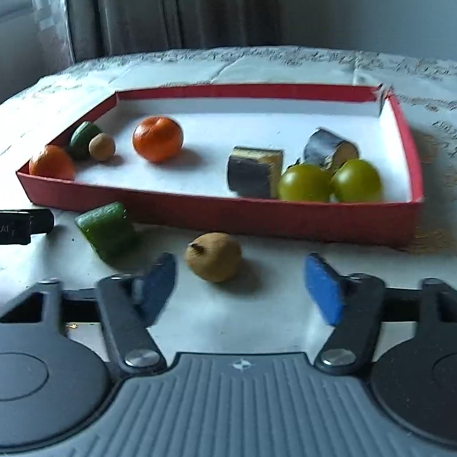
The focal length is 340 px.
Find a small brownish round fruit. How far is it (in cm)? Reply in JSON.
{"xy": [101, 147], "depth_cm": 29.2}
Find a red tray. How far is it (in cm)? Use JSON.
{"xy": [344, 109], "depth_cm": 32.9}
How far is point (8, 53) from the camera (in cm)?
76.2
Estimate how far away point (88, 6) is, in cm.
75.0
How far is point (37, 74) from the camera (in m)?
0.845
